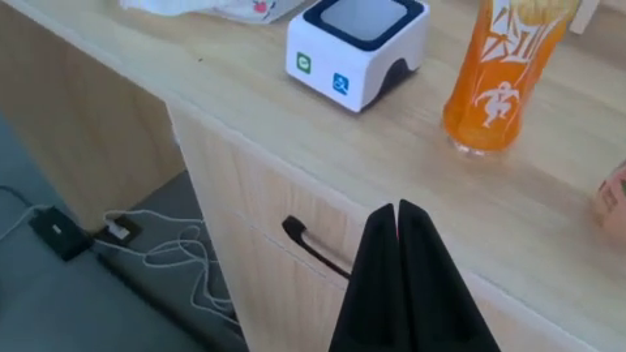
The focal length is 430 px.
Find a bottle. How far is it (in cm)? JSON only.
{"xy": [522, 25], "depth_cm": 28.9}
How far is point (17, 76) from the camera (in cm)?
100.9
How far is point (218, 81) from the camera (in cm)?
43.2
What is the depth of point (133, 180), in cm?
143.8
